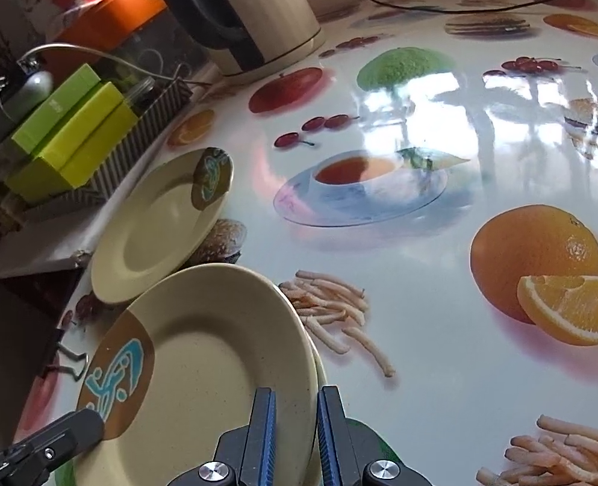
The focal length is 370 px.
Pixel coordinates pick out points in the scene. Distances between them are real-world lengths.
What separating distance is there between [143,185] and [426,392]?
29.5 cm

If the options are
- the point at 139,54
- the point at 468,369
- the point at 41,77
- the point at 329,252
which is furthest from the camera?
the point at 139,54

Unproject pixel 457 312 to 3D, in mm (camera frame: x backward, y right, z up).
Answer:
(-144, 67, -27)

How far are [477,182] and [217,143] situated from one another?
0.246m

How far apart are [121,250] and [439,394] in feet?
0.870

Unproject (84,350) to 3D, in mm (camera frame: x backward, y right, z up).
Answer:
(-247, -169, -79)

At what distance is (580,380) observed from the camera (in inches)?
4.02

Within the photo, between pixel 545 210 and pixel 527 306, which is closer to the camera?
pixel 527 306

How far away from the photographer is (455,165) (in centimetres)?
19.6

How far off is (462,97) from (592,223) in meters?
0.136

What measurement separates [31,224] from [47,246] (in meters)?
0.216

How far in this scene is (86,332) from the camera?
0.260 meters

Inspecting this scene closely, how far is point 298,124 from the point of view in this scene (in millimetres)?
298

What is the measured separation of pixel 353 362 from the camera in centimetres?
15.1

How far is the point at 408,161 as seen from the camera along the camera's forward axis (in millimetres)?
214

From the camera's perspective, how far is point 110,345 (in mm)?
179

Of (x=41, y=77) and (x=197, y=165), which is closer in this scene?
(x=197, y=165)

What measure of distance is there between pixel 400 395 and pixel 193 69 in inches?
25.49

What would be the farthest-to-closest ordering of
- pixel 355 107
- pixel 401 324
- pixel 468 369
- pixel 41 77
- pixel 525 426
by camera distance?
pixel 41 77
pixel 355 107
pixel 401 324
pixel 468 369
pixel 525 426

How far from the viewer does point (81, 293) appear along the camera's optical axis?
302 millimetres

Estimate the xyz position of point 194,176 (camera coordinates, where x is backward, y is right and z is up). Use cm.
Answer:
(-29.5, -8.5, 5.7)

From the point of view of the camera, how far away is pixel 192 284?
0.171 m

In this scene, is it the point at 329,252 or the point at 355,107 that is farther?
the point at 355,107
